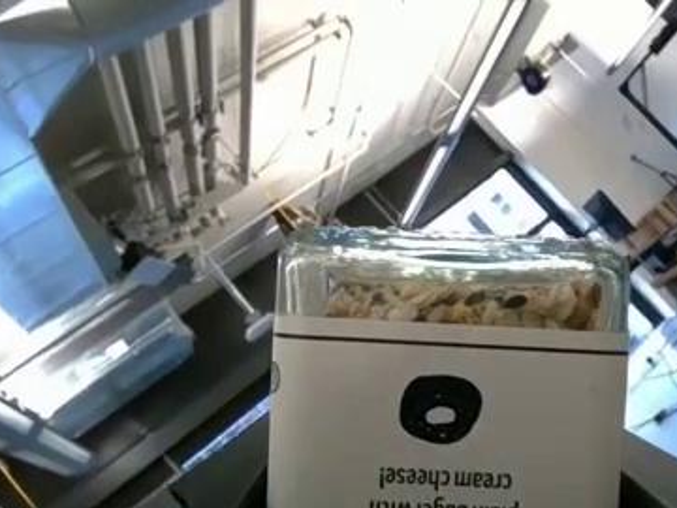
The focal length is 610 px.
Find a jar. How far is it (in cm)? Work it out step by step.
Pixel: (442, 469)
Edges: (270, 451), (620, 461)
Size in the image = √((620 − 270)² + (461 − 451)²) = 350 px
Physical size ≈ 4.1 cm
Distance from the camera = focal length × physical size ÷ size in the image = 610 × 4.1 ÷ 350 = 7.1 cm
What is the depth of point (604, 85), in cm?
460.1
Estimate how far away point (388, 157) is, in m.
5.237
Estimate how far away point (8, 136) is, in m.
1.822
